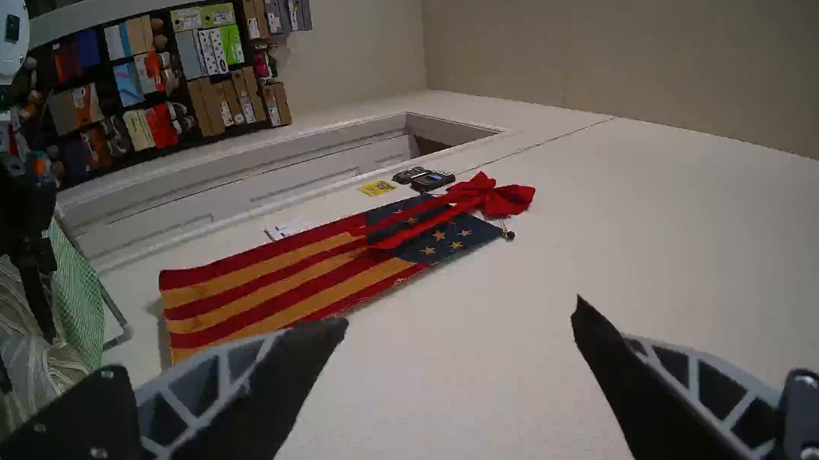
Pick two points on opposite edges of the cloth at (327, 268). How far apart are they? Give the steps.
Actual size ≈ 73.4 cm
Endpoints: (165, 318), (484, 221)
Apparent size = sqrt((484 - 165)^2 + (318 - 221)^2) = 333 px
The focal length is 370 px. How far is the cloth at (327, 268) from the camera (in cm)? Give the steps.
Depth = focal length * actual size / apparent size = 370 * 73.4 / 333 = 81.6 cm
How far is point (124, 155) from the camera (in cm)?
159.2
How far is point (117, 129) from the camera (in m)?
1.54
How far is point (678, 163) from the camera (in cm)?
127.4
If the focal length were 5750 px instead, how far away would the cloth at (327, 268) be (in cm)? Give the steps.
Depth = focal length * actual size / apparent size = 5750 * 73.4 / 333 = 1267.4 cm
